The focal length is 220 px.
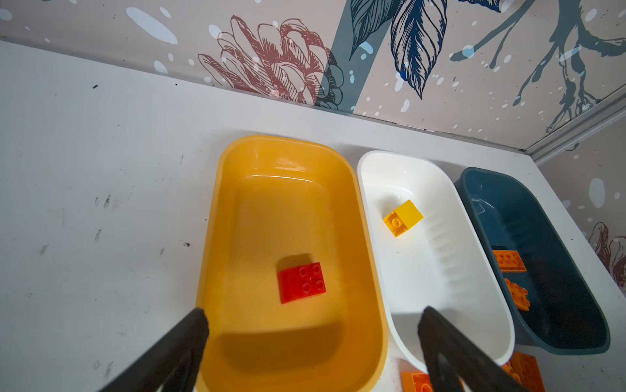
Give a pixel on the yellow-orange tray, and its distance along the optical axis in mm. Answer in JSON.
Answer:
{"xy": [237, 176], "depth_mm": 282}

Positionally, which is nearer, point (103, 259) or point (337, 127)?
point (103, 259)

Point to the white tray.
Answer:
(364, 170)

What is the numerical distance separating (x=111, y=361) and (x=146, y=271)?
0.069 m

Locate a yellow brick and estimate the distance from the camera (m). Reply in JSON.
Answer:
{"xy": [403, 217], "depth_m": 0.310}

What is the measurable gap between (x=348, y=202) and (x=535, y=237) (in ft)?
1.132

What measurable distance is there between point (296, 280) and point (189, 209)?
14.9 centimetres

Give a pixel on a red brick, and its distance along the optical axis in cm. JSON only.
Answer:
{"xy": [302, 282], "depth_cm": 23.9}

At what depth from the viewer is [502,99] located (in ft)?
1.625

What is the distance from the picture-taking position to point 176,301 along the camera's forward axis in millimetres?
216

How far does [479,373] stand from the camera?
63mm

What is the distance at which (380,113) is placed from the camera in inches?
19.52

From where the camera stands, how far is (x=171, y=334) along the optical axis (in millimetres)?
77

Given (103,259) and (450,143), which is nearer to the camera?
(103,259)

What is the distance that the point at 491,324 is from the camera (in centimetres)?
25.5

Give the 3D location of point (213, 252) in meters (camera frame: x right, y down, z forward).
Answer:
(-0.089, 0.052, 0.201)

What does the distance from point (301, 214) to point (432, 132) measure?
43.3cm

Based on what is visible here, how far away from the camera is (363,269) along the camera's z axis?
0.770ft

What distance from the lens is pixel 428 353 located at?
0.287 feet

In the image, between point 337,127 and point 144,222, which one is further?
point 337,127

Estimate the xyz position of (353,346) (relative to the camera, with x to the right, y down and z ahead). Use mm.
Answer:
(43, 146, 223)
